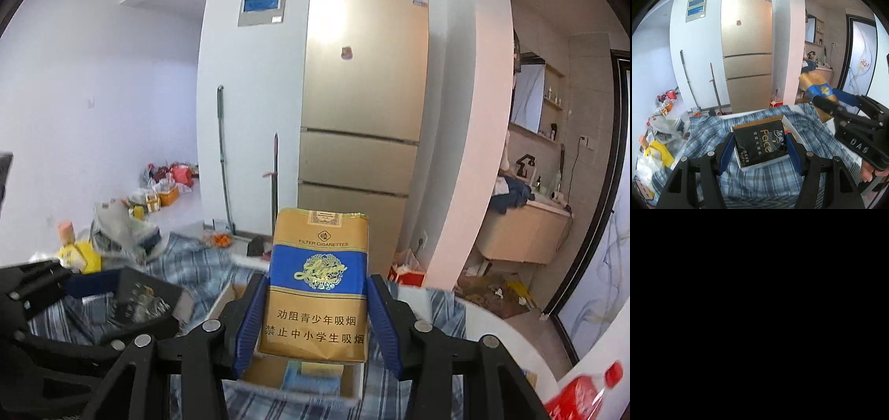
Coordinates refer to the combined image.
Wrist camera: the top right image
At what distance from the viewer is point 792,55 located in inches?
42.97

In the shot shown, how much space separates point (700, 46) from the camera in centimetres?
103.4

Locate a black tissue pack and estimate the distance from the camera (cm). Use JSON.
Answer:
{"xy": [760, 144], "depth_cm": 10.9}

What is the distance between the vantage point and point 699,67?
3.991ft

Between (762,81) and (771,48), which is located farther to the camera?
(762,81)

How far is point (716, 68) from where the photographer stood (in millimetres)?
1321

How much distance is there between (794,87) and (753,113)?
1.09 metres

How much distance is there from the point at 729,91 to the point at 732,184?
39.04 inches

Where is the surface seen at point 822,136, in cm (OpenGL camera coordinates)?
(26.9, -12.2, -35.5)

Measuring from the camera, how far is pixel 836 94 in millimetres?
135

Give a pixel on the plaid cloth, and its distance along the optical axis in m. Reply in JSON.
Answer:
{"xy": [768, 177], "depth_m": 0.263}

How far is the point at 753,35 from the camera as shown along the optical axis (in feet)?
2.57

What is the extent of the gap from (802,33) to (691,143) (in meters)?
1.50

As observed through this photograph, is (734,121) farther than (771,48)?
No

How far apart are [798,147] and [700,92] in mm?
1767

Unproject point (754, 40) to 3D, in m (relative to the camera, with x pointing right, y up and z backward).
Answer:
(-0.055, 0.682, -0.823)

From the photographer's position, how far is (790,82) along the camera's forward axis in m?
1.33

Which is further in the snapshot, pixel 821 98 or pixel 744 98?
pixel 744 98

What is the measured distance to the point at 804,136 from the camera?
39.1 centimetres
